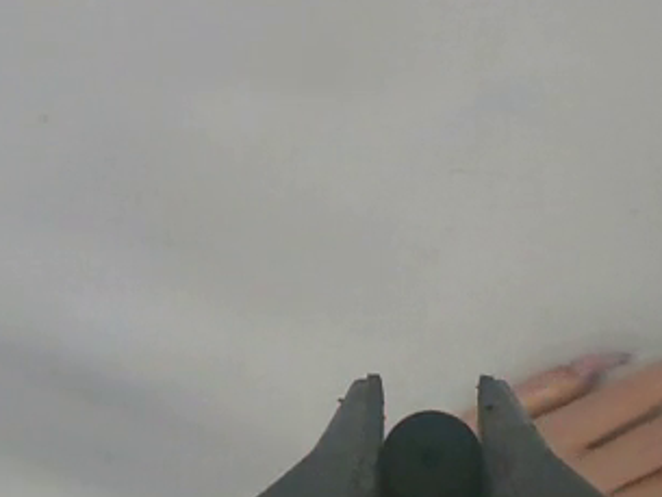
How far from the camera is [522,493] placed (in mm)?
89

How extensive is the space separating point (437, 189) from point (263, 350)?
4.74 inches

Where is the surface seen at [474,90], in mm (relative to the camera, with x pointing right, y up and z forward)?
(70, 76, 408)

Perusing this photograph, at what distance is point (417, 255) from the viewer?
40.3 cm

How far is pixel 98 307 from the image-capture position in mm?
504

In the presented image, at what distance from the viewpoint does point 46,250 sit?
539 mm

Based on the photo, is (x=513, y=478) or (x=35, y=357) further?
(x=35, y=357)

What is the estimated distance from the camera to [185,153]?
49.7cm

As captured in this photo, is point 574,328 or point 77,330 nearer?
point 574,328

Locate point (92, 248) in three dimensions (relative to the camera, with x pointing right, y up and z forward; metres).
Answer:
(-0.138, -0.001, 0.519)

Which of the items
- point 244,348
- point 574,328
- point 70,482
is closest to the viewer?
point 574,328

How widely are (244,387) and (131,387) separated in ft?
0.25

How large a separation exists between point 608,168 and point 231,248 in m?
0.20

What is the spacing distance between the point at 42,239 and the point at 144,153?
89mm

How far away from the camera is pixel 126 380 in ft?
1.57

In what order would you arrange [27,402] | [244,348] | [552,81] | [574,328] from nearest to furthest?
[574,328] < [552,81] < [244,348] < [27,402]

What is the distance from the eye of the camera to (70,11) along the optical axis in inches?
22.83

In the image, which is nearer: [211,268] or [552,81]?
[552,81]

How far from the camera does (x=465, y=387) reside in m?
0.37

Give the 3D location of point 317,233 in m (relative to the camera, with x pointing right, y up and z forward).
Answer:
(-0.006, 0.007, 0.435)

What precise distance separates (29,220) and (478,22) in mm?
307

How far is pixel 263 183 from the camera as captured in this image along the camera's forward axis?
0.46 meters

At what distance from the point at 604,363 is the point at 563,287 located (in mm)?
42
